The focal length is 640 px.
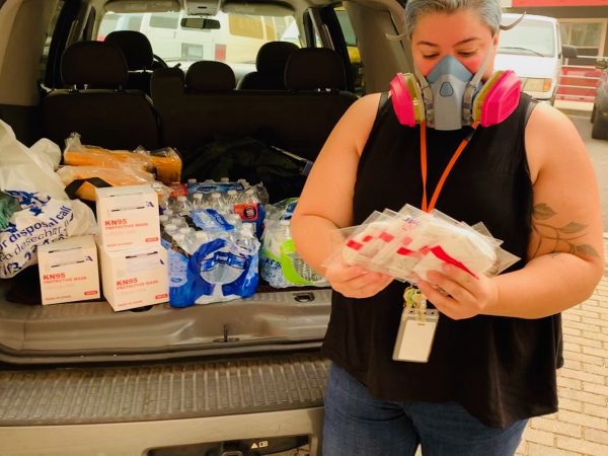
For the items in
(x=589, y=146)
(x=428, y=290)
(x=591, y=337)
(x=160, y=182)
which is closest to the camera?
(x=428, y=290)

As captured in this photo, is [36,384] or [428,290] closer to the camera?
[428,290]

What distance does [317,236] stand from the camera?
1.50 meters

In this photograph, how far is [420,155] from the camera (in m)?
1.41

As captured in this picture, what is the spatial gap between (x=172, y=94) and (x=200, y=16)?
6.39ft

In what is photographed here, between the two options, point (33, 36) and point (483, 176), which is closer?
point (483, 176)

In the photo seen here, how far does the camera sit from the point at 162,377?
6.67 ft

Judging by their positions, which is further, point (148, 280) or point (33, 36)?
point (33, 36)

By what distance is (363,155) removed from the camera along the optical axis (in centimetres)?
151

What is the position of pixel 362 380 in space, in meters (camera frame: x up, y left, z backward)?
(-0.36, -0.14, -1.52)

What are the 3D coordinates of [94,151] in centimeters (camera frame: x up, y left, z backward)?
(38, 103, -312)

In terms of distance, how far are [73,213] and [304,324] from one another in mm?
1044

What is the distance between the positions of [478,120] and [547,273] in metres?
0.35

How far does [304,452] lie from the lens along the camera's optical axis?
2.00 meters

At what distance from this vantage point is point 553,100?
12.1 m

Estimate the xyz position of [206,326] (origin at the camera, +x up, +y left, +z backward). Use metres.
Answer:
(-0.35, 0.35, -2.27)

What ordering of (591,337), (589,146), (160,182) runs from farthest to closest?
(589,146), (591,337), (160,182)

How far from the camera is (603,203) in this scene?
23.0 feet

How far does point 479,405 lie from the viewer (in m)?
1.38

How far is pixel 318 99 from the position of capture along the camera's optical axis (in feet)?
11.6

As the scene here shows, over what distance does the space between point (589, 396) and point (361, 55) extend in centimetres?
214

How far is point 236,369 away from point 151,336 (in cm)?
32

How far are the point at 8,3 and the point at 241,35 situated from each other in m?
5.30
